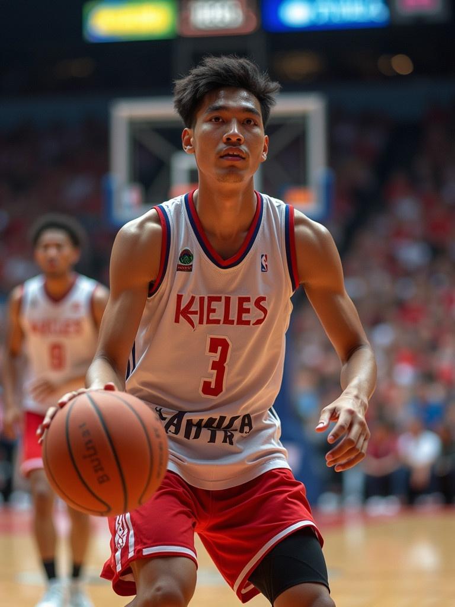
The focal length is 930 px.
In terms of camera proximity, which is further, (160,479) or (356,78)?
(356,78)

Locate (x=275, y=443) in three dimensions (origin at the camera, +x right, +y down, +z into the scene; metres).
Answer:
(0.17, 0.49, 3.22)

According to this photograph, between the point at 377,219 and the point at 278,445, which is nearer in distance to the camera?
the point at 278,445

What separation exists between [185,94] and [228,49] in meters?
9.09

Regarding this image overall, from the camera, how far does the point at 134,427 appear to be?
2.66 meters

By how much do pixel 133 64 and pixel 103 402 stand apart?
1756cm

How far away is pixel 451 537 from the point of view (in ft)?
27.6

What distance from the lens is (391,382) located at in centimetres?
1233

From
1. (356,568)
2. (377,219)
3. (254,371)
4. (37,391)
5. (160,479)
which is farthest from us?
(377,219)

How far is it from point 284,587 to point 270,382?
2.35 ft

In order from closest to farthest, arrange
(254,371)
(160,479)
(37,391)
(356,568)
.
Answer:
1. (160,479)
2. (254,371)
3. (37,391)
4. (356,568)

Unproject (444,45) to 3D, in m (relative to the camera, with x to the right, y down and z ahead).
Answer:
(4.27, -5.07, 18.28)

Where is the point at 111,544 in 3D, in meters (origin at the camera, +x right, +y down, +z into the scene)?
(-0.38, 0.79, 3.04)

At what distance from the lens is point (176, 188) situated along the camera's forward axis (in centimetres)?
994

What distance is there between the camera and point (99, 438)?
8.65 feet

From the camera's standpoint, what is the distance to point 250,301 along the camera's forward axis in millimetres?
3148

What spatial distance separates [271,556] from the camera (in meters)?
2.92

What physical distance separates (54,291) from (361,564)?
10.2 ft

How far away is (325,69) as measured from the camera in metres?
19.3

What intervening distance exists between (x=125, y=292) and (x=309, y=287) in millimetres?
650

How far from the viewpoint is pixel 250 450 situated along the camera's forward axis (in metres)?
3.13

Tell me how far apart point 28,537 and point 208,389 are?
20.9ft

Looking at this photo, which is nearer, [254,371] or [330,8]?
[254,371]
